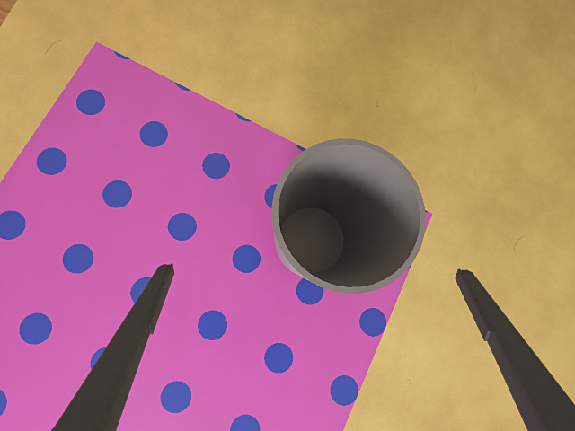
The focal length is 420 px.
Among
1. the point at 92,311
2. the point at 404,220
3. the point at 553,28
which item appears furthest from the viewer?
the point at 553,28

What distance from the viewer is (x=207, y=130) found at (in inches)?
12.28

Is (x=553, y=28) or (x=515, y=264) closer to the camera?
(x=515, y=264)

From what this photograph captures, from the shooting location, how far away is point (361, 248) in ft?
0.882

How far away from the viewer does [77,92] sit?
305mm

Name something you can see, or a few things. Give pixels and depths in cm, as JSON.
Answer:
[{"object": "cup", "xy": [348, 216], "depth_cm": 28.8}]

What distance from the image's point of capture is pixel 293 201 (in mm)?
271

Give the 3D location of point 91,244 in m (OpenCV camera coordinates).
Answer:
(-0.135, 0.020, 0.287)

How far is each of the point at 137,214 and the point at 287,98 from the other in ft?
0.468

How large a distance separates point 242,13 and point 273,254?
0.195 meters

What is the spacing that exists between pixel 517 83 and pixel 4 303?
0.424 meters

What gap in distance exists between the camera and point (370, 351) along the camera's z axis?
297 mm

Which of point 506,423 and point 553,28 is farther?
point 553,28

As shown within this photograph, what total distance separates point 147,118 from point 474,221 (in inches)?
10.29

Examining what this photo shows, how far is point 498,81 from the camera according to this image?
352 millimetres

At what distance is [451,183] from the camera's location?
0.329 meters

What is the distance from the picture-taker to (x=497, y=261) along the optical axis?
322 millimetres

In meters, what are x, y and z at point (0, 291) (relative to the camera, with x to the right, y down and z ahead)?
(-0.189, 0.050, 0.275)
